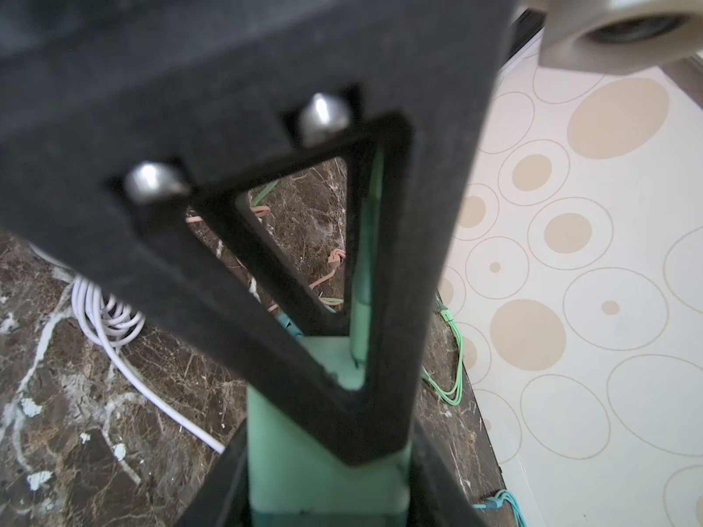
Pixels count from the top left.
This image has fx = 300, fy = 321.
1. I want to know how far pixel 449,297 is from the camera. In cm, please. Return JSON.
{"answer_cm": 59.7}
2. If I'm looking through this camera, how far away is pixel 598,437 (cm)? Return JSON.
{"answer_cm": 42.2}
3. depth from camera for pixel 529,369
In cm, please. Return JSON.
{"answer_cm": 48.8}
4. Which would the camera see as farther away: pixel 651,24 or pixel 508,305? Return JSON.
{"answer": "pixel 508,305"}
